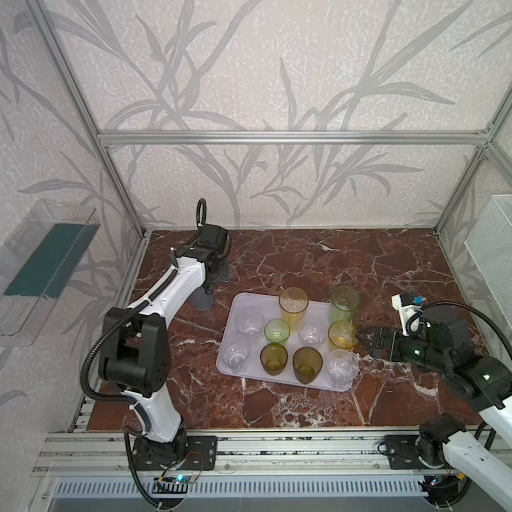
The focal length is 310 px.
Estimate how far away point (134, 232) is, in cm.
124.9
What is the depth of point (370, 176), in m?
1.115
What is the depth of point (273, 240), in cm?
120.5
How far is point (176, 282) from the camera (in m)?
0.577
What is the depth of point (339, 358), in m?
0.857
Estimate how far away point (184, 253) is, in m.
0.665
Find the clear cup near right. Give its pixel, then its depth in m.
(313, 334), 0.946 m
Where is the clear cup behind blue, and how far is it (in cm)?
(235, 356), 90.8 cm
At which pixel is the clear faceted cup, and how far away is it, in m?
(247, 326), 0.958 m
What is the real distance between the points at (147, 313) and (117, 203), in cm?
77.3
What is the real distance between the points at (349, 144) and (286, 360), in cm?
69.8
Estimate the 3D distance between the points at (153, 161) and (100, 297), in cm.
48.0
